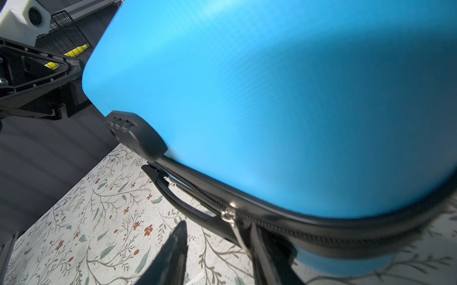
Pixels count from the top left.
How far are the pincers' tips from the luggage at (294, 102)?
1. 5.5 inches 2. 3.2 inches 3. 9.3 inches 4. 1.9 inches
2
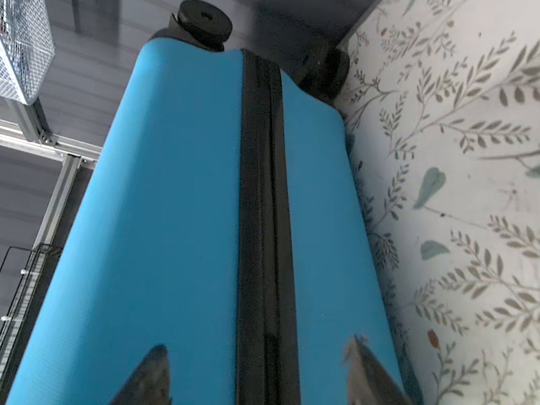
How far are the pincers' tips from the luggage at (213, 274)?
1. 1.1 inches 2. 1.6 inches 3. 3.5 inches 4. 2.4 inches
3
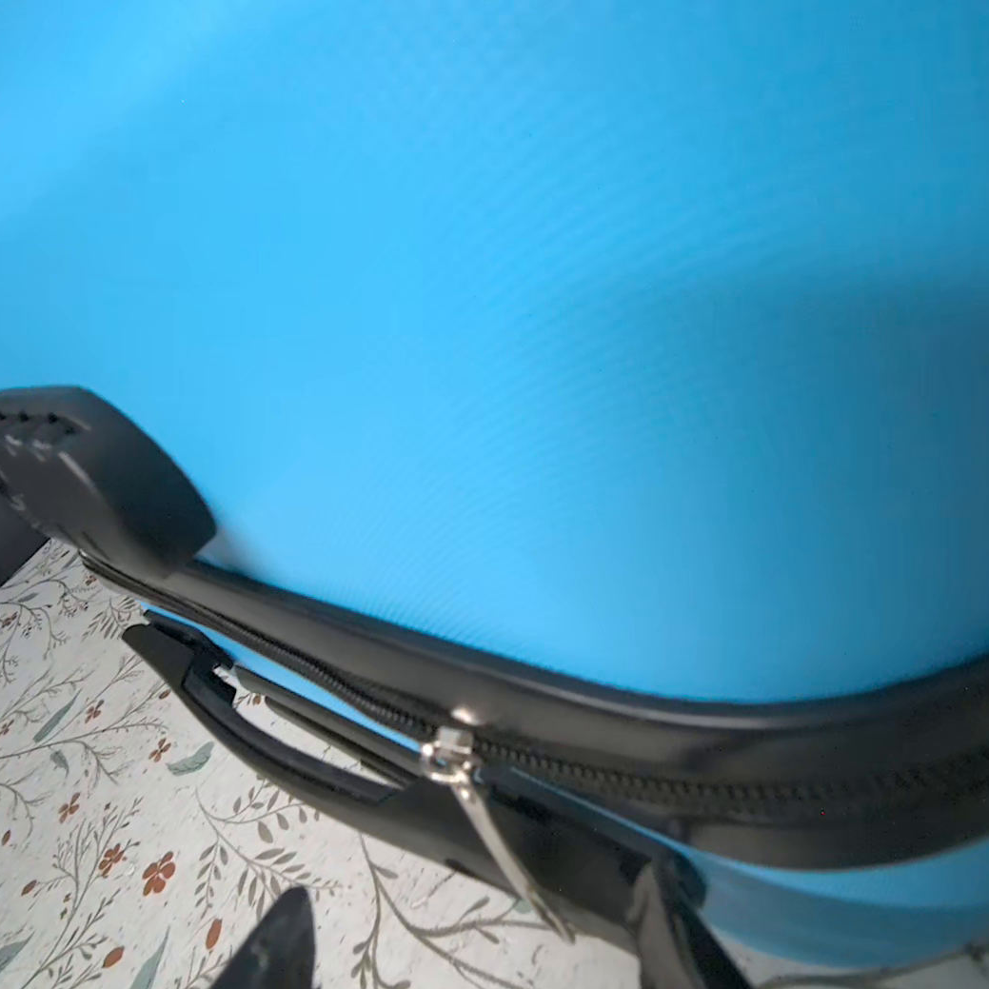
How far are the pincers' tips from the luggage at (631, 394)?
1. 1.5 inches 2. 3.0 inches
2
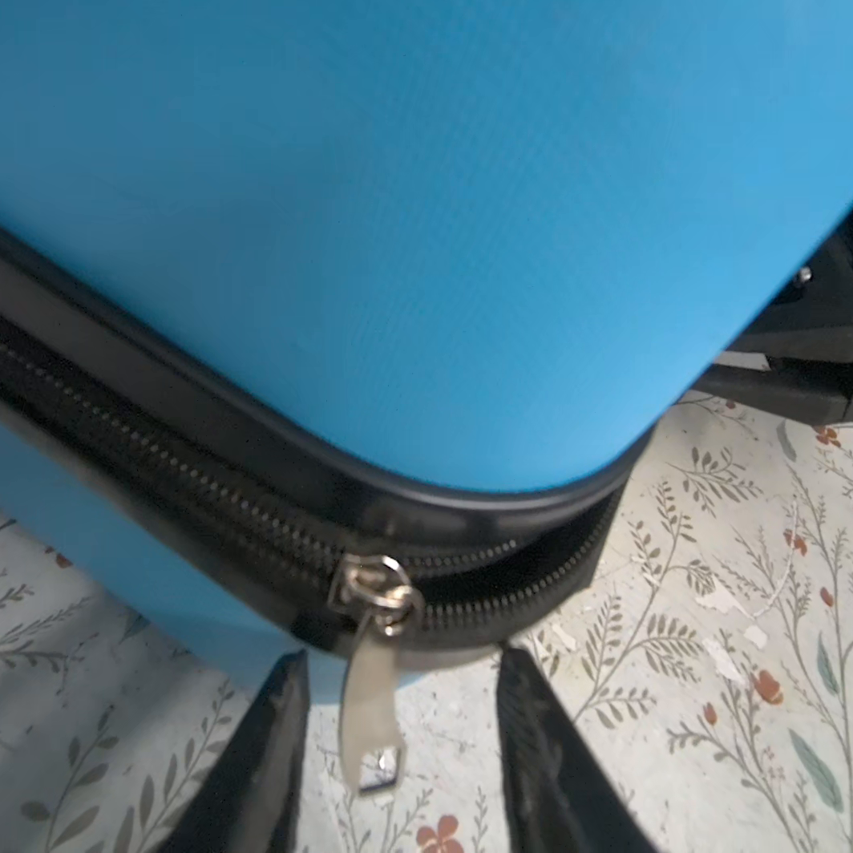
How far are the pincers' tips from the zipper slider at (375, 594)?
1.1 inches
